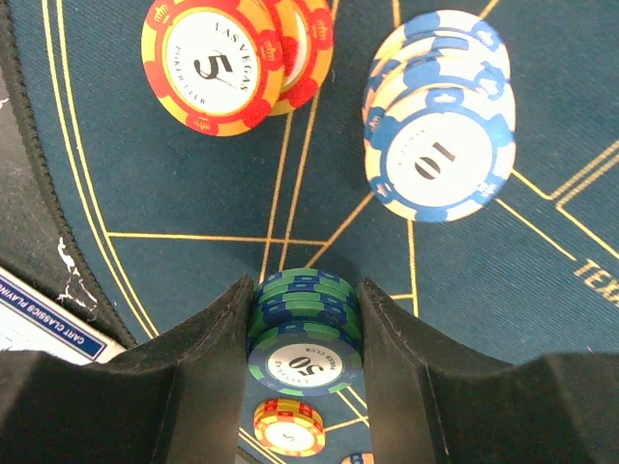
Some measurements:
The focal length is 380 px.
[INFO] point 247,86 depth from viewpoint: 10 cm
[INFO] point 355,152 depth value: 13 cm
[INFO] point 54,38 depth (from camera): 12 cm
[INFO] distance camera to point 33,180: 16 cm
